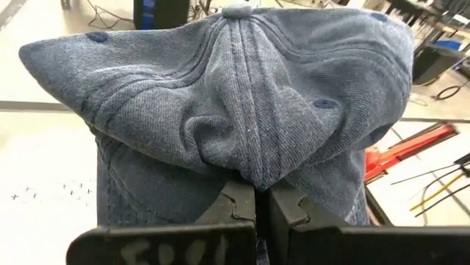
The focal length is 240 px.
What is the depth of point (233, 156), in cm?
9.0
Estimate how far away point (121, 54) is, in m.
0.123
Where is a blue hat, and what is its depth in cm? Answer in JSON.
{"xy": [255, 94], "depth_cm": 9.8}
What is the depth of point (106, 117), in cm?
9.8
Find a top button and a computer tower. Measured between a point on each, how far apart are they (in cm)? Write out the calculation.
Top button: at (236, 12), depth: about 12.5 cm
Computer tower: at (158, 14), depth: about 231.5 cm
Offset in the image plane: about 135.2 cm
Depth offset = 231.5 - 12.5 = 219.0 cm
Total distance = sqrt(offset in the image plane^2 + depth offset^2) = sqrt(135.2^2 + 219.0^2) = 257.4 cm
